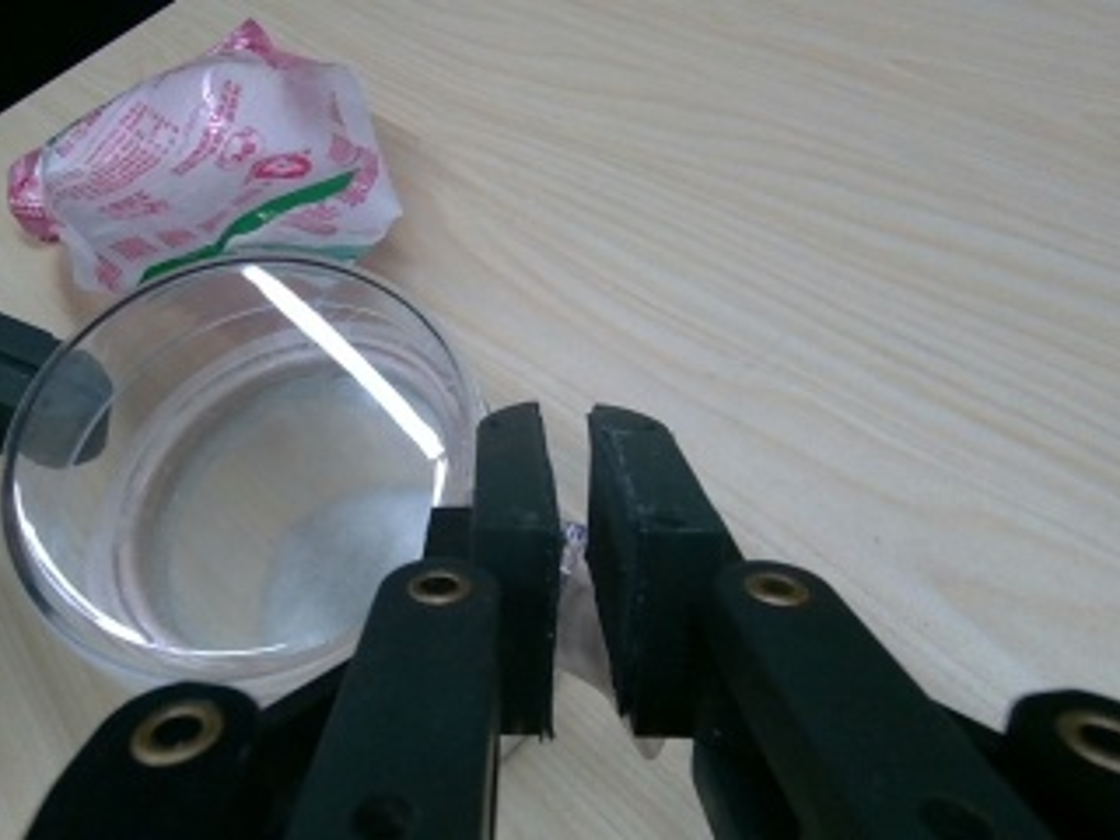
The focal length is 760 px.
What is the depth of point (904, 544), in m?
0.204
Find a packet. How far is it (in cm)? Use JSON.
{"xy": [218, 162], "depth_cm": 27.7}
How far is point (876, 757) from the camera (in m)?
0.050
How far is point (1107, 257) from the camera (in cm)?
23.9
